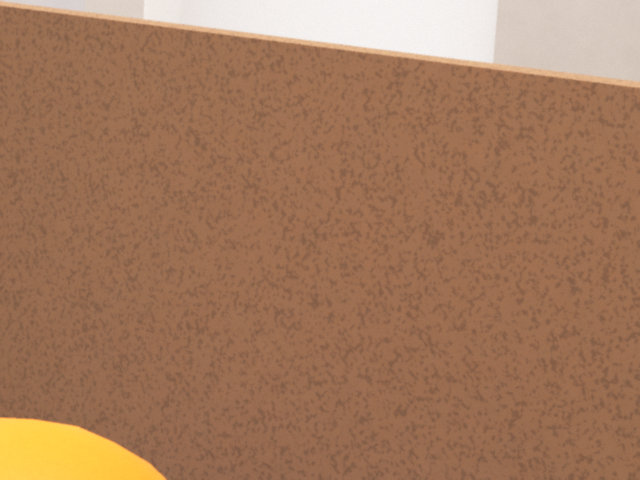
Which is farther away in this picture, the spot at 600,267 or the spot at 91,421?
The spot at 91,421 is farther.
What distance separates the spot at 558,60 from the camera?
Its depth is about 140.6 in.
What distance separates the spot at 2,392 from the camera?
I'd say 14.9 in.
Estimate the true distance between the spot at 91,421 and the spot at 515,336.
Somewhere around 4.2 in.
